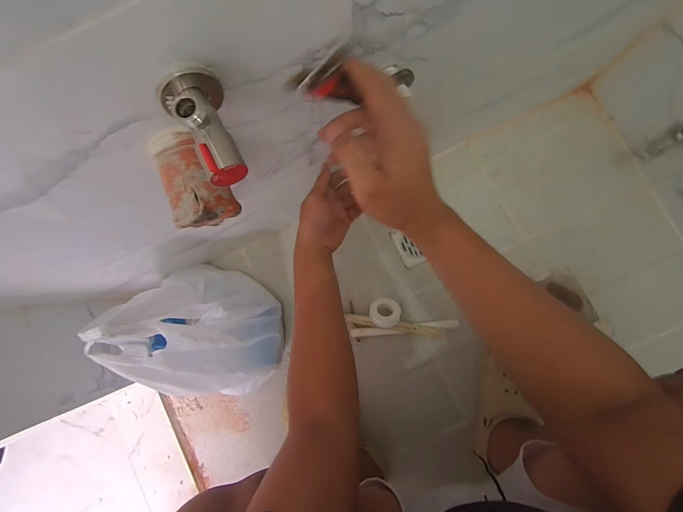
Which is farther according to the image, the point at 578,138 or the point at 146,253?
the point at 578,138

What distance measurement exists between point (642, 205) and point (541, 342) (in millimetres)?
660

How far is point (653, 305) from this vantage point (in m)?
0.653

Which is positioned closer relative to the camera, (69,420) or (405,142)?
(405,142)

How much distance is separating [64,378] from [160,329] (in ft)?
0.747

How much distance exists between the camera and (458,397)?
2.177 ft

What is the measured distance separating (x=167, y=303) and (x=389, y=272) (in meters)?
0.449

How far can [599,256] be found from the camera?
0.661 metres

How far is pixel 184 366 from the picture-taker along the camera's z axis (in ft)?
1.564

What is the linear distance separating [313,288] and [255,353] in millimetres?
246

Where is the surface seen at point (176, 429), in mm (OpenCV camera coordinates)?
(-368, 387, 663)

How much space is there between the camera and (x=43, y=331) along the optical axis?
494 millimetres

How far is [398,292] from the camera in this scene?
0.691 meters

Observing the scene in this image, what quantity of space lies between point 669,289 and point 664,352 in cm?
13.8

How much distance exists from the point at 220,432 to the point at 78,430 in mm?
326

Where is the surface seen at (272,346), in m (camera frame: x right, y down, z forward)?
(-0.144, 0.189, 0.620)

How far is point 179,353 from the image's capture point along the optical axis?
0.464 metres

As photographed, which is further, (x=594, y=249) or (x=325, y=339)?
(x=594, y=249)

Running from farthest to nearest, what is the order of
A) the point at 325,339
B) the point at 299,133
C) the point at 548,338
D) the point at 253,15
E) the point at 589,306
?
1. the point at 589,306
2. the point at 325,339
3. the point at 299,133
4. the point at 548,338
5. the point at 253,15

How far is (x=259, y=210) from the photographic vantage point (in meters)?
0.568

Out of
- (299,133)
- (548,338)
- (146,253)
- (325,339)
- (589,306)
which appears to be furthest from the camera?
(589,306)

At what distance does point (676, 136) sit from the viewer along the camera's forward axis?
0.546 meters

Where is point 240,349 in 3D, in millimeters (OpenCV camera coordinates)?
(-187, 174, 550)
